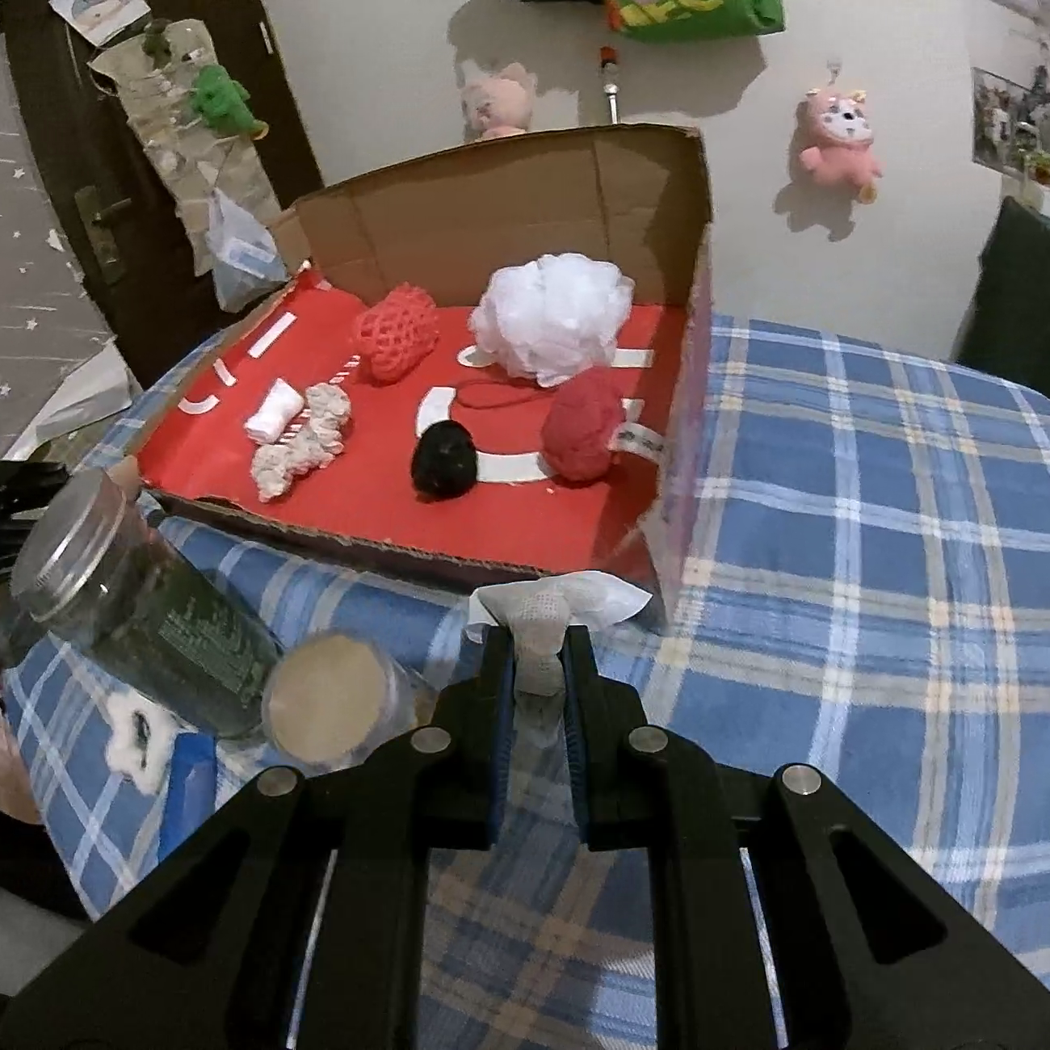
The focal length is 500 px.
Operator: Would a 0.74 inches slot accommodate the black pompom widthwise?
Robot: Nope.
